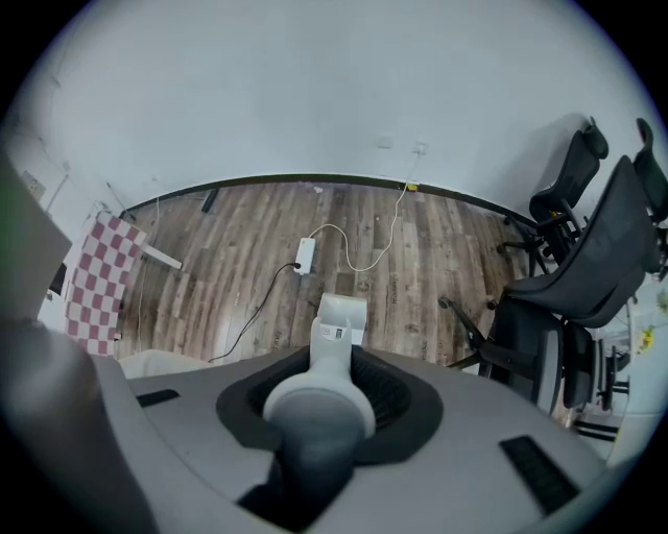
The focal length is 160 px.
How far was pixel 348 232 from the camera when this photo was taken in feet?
3.159

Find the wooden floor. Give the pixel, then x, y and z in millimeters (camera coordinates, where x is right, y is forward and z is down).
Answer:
(438, 260), at (656, 864, -62)

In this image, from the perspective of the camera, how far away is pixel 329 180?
1.095 m

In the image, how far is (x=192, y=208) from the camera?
3.897 feet

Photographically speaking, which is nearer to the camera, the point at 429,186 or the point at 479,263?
the point at 479,263

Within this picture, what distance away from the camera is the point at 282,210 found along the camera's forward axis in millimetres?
1060

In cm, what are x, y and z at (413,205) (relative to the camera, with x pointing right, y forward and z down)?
(57.9, 100.4, -45.8)

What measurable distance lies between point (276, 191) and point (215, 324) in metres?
1.050

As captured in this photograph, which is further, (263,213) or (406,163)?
(263,213)

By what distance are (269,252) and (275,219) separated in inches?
10.18

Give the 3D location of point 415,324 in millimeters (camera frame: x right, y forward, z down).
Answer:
(445, 759, 291)

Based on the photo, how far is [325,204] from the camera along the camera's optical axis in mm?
1046

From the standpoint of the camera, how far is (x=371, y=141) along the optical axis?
77.0 centimetres

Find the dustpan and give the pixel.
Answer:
(340, 322)

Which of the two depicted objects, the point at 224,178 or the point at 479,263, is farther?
the point at 224,178

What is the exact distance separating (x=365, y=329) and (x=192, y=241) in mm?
1466

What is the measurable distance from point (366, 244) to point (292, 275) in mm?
474

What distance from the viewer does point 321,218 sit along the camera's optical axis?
3.310 ft

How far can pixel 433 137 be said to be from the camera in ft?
2.108
